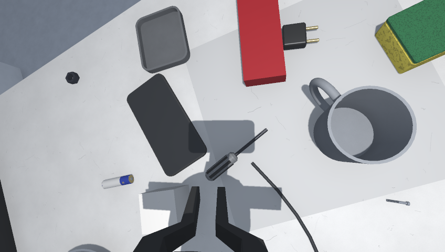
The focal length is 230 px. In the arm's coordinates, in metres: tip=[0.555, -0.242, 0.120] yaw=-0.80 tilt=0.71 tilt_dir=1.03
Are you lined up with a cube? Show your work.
Cube: at (162, 207)
Spot straight below the gripper: (251, 170)
Offset right in the picture ≈ -0.111 m
Offset up in the picture ≈ -0.048 m
Picture right, in the arm's axes = (cos(yaw), sin(yaw)) = (cos(-0.80), sin(-0.80)) = (0.697, -0.717)
Picture up, in the arm's axes = (-sin(yaw), cos(yaw)) = (0.717, 0.697)
Move = offset right * picture right + offset up * picture up = -0.111 * (0.697, -0.717) + (-0.048) * (0.717, 0.697) = (-0.112, 0.046) m
Goal = tip + move = (0.555, -0.242) + (-0.112, 0.046) = (0.443, -0.196) m
Distance to move = sqrt((-0.112)^2 + 0.046^2) = 0.121 m
Lined up (within 0.02 m)? 0.121 >= 0.02, so no
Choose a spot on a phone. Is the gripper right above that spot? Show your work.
Phone: at (166, 125)
Spot straight below the gripper: (251, 170)
Offset right in the picture ≈ -0.134 m
Offset up in the picture ≈ 0.065 m
Picture right, in the arm's axes = (cos(yaw), sin(yaw)) = (cos(-0.80), sin(-0.80)) = (0.697, -0.717)
Picture up, in the arm's axes = (-sin(yaw), cos(yaw)) = (0.717, 0.697)
Move = offset right * picture right + offset up * picture up = -0.134 * (0.697, -0.717) + 0.065 * (0.717, 0.697) = (-0.047, 0.141) m
Goal = tip + move = (0.555, -0.242) + (-0.047, 0.141) = (0.508, -0.101) m
Distance to move = sqrt((-0.047)^2 + 0.141^2) = 0.149 m
Lined up (within 0.02 m)? 0.149 >= 0.02, so no
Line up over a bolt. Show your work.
Bolt: at (399, 202)
Spot straight below the gripper: (251, 170)
Offset right in the picture ≈ 0.179 m
Offset up in the picture ≈ -0.032 m
Picture right, in the arm's axes = (cos(yaw), sin(yaw)) = (cos(-0.80), sin(-0.80)) = (0.697, -0.717)
Picture up, in the arm's axes = (-sin(yaw), cos(yaw)) = (0.717, 0.697)
Move = offset right * picture right + offset up * picture up = 0.179 * (0.697, -0.717) + (-0.032) * (0.717, 0.697) = (0.102, -0.151) m
Goal = tip + move = (0.555, -0.242) + (0.102, -0.151) = (0.657, -0.393) m
Distance to move = sqrt(0.102^2 + (-0.151)^2) = 0.182 m
Already lined up (within 0.02 m)? 0.182 >= 0.02, so no
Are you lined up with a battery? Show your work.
Battery: at (117, 181)
Spot straight below the gripper: (251, 170)
Offset right in the picture ≈ -0.210 m
Offset up in the picture ≈ -0.024 m
Picture right, in the arm's axes = (cos(yaw), sin(yaw)) = (cos(-0.80), sin(-0.80)) = (0.697, -0.717)
Picture up, in the arm's axes = (-sin(yaw), cos(yaw)) = (0.717, 0.697)
Move = offset right * picture right + offset up * picture up = -0.210 * (0.697, -0.717) + (-0.024) * (0.717, 0.697) = (-0.164, 0.134) m
Goal = tip + move = (0.555, -0.242) + (-0.164, 0.134) = (0.391, -0.108) m
Distance to move = sqrt((-0.164)^2 + 0.134^2) = 0.212 m
Lined up (within 0.02 m)? 0.212 >= 0.02, so no
